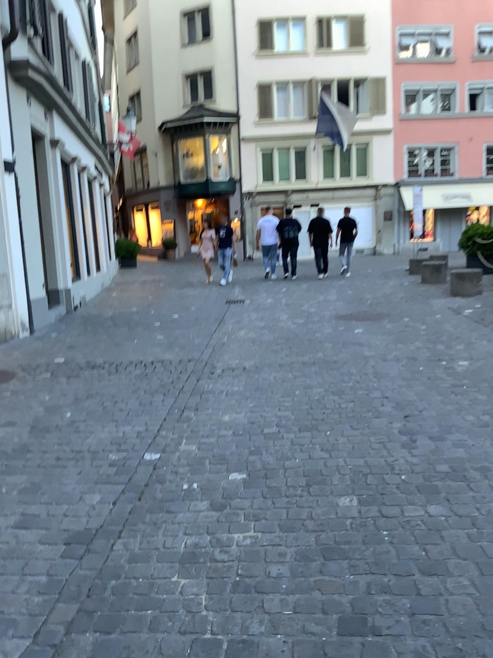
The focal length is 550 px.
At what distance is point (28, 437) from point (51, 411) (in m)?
0.48

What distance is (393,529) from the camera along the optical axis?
218cm

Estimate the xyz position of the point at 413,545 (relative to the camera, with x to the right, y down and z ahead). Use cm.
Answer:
(64, 84, 207)

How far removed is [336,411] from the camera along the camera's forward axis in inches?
143

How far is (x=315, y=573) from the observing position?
1.94 metres

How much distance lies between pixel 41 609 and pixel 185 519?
0.69 m

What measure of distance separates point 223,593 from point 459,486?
4.09 feet

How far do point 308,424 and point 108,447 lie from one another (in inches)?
48.4

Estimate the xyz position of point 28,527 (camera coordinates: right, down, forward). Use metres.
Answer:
(-0.96, 0.90, 2.41)

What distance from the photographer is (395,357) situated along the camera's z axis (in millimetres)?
4859

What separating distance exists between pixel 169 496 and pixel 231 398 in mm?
1501

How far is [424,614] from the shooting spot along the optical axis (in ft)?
5.58

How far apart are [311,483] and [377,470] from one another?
13.9 inches

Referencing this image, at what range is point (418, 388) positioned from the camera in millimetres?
4023

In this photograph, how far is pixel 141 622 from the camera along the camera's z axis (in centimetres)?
177

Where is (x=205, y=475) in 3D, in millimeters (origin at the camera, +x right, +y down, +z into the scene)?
(-206, 790, 2814)

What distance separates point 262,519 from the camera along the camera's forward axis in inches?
91.9

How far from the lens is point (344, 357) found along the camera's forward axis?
4965 millimetres
